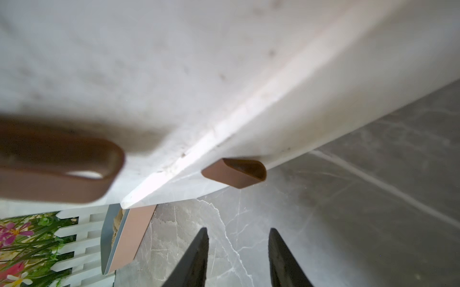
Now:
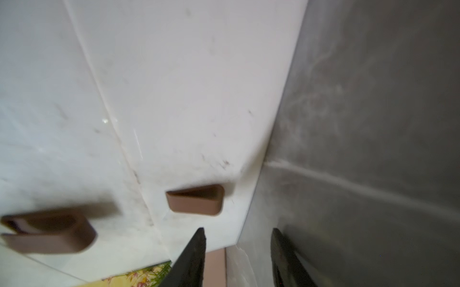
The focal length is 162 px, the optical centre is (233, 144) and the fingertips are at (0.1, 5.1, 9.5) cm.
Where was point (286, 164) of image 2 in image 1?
[341, 161]
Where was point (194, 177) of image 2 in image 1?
[257, 153]
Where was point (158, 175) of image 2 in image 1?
[240, 145]
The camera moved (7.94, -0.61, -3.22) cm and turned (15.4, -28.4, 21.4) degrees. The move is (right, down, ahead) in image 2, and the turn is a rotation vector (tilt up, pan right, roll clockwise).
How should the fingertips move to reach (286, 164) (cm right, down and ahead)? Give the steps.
Match in image 1: (341, 161)
Lens distortion: small
With the camera's turn undone = (341, 161) rotated by (-15.4, 28.4, -21.4) degrees = (558, 138)
Shift in x = 558 - 286 = 272 px
Pixels from centre = 558 - 233 = 325 px
Depth = (focal length × move right - pixels from centre × move ahead) / shift = (162 × 7.94 - 325 × (-3.22)) / 272 = (1286.28 - (-1046.5)) / 272 = 2332.78 / 272 = 8.6 cm
Right of the camera = (x - centre x) × depth / focal length = (286 - 233) × 8.6 / 162 = 2.8 cm
Down from the camera = (y - centre y) × depth / focal length = (164 - 144) × 8.6 / 162 = 1.1 cm
From the fingertips = (right, down, depth) - fingertips = (2.8, 1.1, 8.6) - (0.1, 5.1, 9.5) = (2.7, -4.0, -0.9) cm
Would closing now pinch that exact spot? no
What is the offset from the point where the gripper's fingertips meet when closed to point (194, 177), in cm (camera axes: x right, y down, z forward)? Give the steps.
Match in image 1: (257, 153)
Lens distortion: small
With the camera's turn undone = (257, 153) rotated by (-15.4, 28.4, -21.4) degrees = (369, 175)
Shift in x = 369 - 194 = 175 px
Pixels from centre = 369 - 233 = 136 px
Depth = (focal length × move right - pixels from centre × move ahead) / shift = (162 × 7.94 - 136 × (-3.22)) / 175 = (1286.28 - (-437.92)) / 175 = 1724.2 / 175 = 9.9 cm
Right of the camera = (x - centre x) × depth / focal length = (194 - 233) × 9.9 / 162 = -2.4 cm
Down from the camera = (y - centre y) × depth / focal length = (177 - 144) × 9.9 / 162 = 2.0 cm
From the fingertips = (right, down, depth) - fingertips = (-2.4, 2.0, 9.9) - (0.1, 5.1, 9.5) = (-2.5, -3.1, 0.4) cm
Would closing now pinch that exact spot? no
